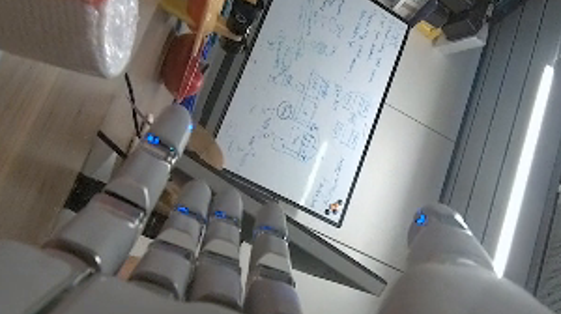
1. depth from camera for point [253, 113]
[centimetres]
about 195.1 cm
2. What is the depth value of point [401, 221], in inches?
about 89.9 in
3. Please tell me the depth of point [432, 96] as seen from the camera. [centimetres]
about 231.6 cm
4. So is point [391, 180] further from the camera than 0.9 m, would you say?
yes
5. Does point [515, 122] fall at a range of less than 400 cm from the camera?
yes
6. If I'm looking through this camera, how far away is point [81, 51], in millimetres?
about 175 mm
